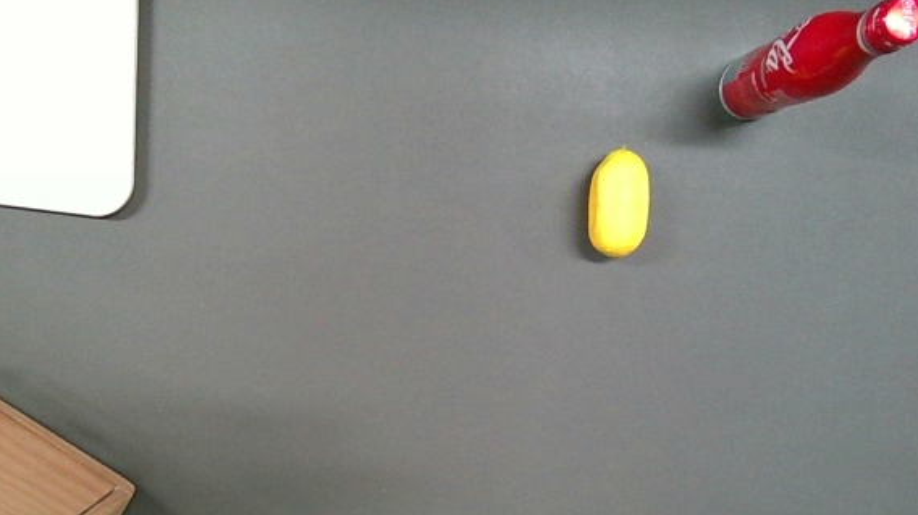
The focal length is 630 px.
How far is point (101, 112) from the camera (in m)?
0.537
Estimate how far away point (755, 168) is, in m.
0.536
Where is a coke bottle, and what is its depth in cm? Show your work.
Position in the image: (816, 58)
Opposite edges: (806, 19), (845, 87)
Size in the image = √((845 − 806)² + (87 − 19)²) = 78 px
True size ≈ 5.1 cm
Distance from the camera = focal length × true size / size in the image = 630 × 5.1 / 78 = 41.2 cm
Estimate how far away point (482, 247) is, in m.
0.553
